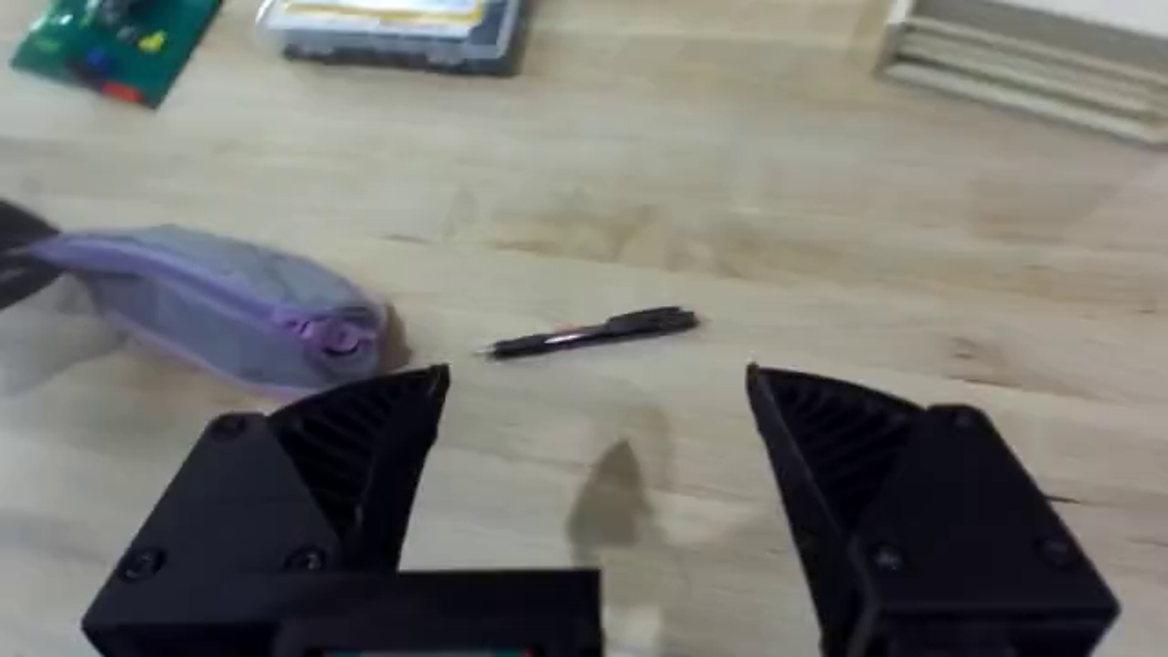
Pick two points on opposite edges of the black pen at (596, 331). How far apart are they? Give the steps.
True size ≈ 13.5 cm
Edges: (483, 349), (696, 316)
Apparent size = √((696 − 483)² + (349 − 316)²) = 216 px
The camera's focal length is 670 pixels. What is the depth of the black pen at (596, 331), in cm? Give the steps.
Depth = focal length × true size / apparent size = 670 × 13.5 / 216 = 41.9 cm
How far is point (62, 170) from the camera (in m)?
0.53
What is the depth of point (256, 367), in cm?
40.5
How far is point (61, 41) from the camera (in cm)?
55.1
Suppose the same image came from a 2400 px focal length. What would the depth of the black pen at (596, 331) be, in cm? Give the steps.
Depth = focal length × true size / apparent size = 2400 × 13.5 / 216 = 150.0 cm
